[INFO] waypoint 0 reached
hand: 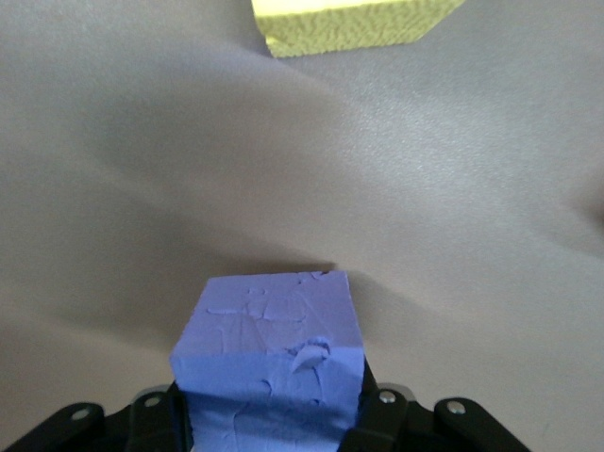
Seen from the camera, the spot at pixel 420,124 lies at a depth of 158 mm.
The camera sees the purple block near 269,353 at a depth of 110 mm.
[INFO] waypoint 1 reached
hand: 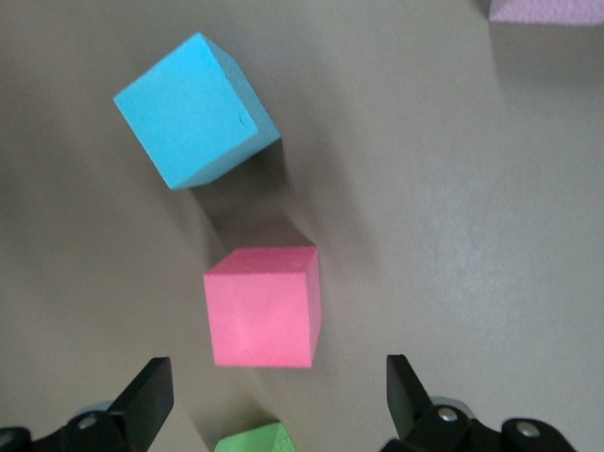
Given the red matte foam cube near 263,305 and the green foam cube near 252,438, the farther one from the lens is the green foam cube.
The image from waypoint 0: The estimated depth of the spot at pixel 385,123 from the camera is 158 mm.
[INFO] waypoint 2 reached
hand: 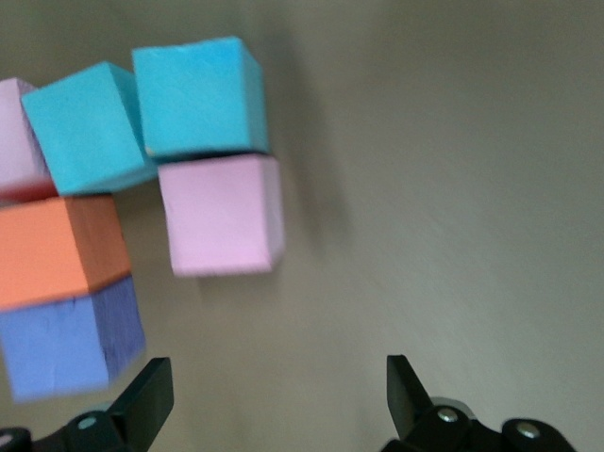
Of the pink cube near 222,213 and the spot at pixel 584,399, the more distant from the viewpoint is the spot at pixel 584,399.
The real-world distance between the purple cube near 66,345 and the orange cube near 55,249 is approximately 63 mm.
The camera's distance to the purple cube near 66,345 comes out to 230 mm.
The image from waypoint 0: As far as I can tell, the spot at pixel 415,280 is 177 mm from the camera.
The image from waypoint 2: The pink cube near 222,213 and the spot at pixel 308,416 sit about 182 mm from each other.
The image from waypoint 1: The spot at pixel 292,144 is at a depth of 245 mm.
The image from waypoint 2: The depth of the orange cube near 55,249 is 220 mm.
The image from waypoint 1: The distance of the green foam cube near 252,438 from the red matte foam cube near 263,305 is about 145 mm.
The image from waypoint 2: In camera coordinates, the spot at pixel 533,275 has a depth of 255 mm.
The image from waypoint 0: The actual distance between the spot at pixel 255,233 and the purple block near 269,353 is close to 72 mm.
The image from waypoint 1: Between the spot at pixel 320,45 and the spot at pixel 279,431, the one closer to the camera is the spot at pixel 320,45.
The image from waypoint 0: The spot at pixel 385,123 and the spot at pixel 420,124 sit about 15 mm from each other.
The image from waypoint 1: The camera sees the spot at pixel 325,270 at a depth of 260 mm.
